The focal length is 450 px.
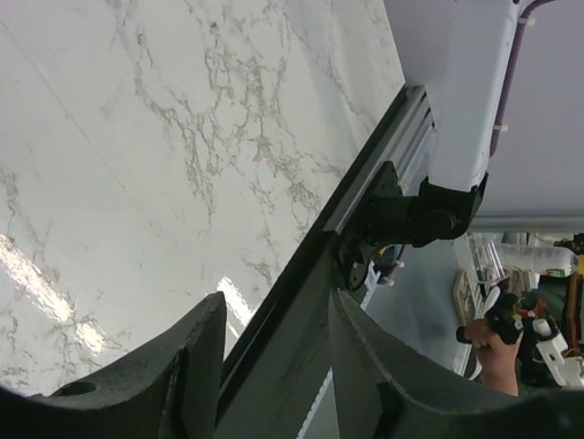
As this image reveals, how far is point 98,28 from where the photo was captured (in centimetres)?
30.6

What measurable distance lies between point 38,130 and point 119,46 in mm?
88

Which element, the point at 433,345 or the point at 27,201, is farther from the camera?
the point at 433,345

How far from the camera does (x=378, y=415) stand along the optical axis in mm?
73

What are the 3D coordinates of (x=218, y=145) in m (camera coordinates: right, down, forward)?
(-0.064, -0.064, 0.396)

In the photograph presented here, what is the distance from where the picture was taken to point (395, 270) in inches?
26.82

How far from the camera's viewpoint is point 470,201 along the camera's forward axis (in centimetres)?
50.1

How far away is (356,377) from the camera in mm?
95

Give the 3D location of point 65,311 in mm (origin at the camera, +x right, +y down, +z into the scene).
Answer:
(-146, 59, 283)

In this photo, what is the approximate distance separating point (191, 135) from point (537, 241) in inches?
37.03

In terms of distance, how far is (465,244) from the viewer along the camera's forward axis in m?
0.981

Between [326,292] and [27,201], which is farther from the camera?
[326,292]

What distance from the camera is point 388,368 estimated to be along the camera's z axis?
0.084m

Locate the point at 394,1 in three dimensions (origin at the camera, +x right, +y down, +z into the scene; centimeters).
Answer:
(15.6, -33.1, 70.5)

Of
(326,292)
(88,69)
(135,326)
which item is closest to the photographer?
(88,69)

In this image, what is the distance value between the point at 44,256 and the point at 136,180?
0.280 ft

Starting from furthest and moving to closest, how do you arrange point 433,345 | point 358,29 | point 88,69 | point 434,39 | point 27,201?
point 433,345
point 434,39
point 358,29
point 88,69
point 27,201

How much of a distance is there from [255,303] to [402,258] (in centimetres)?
34.5

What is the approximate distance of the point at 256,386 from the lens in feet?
1.404

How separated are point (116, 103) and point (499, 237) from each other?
90.8 cm

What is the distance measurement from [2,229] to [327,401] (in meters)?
0.406

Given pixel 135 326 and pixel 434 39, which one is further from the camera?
pixel 434 39

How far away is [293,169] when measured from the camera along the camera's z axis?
48.4 cm
